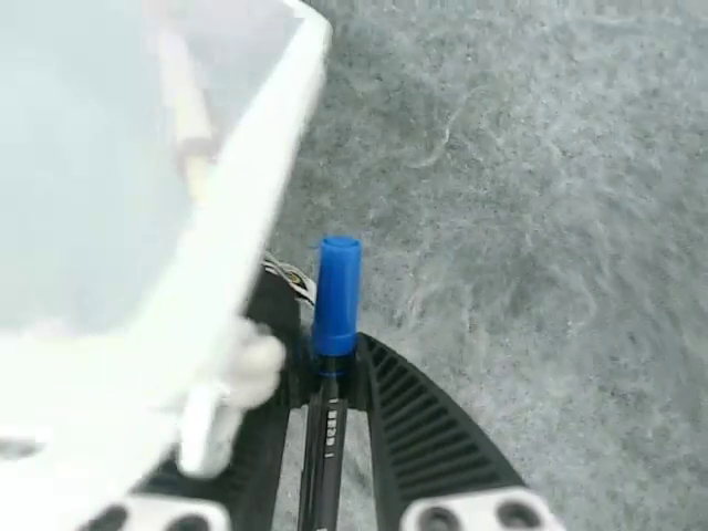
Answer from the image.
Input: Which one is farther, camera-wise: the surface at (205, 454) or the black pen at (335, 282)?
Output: Ranking the surface at (205, 454) and the black pen at (335, 282) by depth, the farther comes out as the black pen at (335, 282).
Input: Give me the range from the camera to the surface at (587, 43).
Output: Along the camera's viewing axis, the surface at (587, 43) is 222 mm out.
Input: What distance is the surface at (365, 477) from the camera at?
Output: The depth at the surface at (365, 477) is 228 mm.
